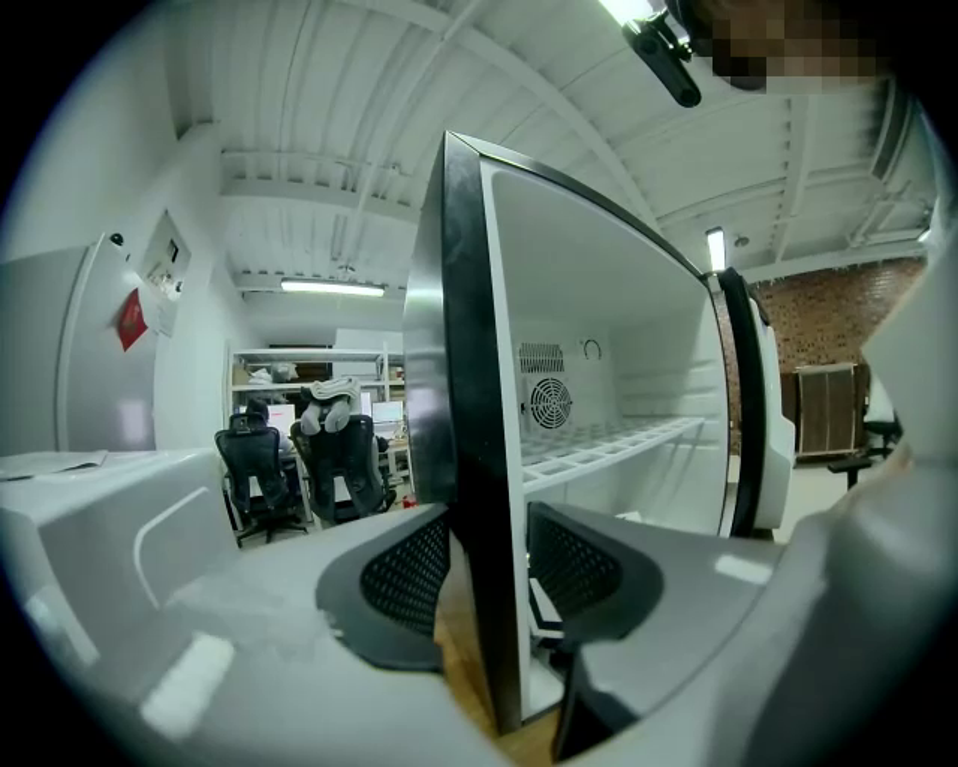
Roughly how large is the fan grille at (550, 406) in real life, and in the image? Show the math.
Real size ≈ 7.8 cm
Edges: (550, 378), (550, 427)
Size in pixels = 427 − 378 = 49 px
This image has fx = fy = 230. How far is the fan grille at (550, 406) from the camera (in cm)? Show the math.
Depth = focal length × real size ÷ size in pixels = 230 × 7.8 ÷ 49 = 36.6 cm
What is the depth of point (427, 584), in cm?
7.9
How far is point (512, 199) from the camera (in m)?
0.131
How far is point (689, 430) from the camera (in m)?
0.291
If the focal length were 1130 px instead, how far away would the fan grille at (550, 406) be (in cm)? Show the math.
Depth = focal length × real size ÷ size in pixels = 1130 × 7.8 ÷ 49 = 179.9 cm
